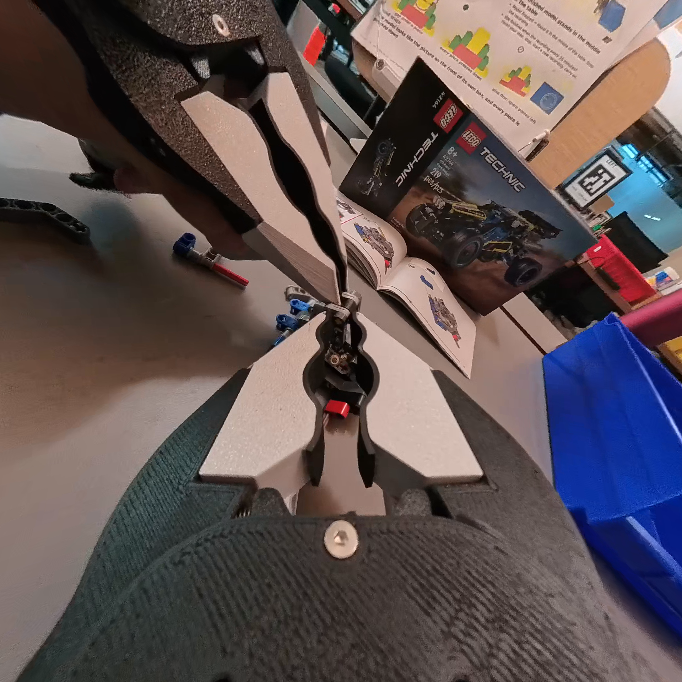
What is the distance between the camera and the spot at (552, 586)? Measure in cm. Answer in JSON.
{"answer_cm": 4.5}
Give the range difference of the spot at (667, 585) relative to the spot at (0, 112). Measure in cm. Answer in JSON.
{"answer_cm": 10.9}
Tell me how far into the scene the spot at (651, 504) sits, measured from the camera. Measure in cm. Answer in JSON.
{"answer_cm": 20.3}
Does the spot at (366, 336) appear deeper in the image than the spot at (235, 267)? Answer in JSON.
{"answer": false}
